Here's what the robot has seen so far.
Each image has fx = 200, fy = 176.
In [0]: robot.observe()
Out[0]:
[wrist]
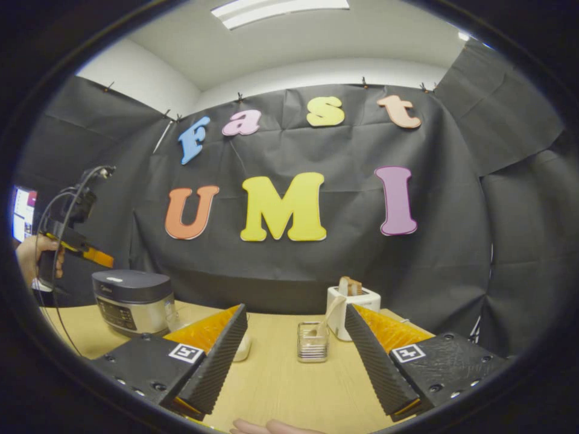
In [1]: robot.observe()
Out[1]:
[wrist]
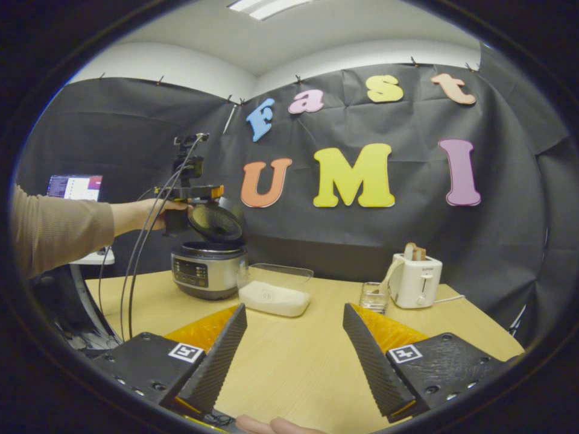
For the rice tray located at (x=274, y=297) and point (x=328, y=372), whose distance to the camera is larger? The rice tray located at (x=274, y=297) is farther.
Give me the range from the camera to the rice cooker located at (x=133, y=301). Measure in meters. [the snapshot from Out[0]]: Estimated at 0.299 m.
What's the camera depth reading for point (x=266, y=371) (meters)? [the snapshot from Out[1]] Depth: 0.225 m.
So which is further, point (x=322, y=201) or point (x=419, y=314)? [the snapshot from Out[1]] The farther one is point (x=322, y=201).
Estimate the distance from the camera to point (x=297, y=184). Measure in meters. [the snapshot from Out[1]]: Roughly 0.955 m.
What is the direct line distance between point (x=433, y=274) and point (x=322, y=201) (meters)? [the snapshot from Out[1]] My estimate is 0.581 m.
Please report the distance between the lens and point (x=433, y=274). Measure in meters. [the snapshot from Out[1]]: The depth is 0.407 m.
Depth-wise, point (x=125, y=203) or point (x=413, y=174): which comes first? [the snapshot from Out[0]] I'd say point (x=413, y=174).
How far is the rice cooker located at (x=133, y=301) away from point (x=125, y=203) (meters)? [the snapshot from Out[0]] Roughly 0.862 m in a straight line.
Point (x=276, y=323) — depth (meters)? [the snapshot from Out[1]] Close to 0.411 m.
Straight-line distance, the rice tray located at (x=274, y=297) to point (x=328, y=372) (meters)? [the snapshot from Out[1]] Roughly 0.274 m.
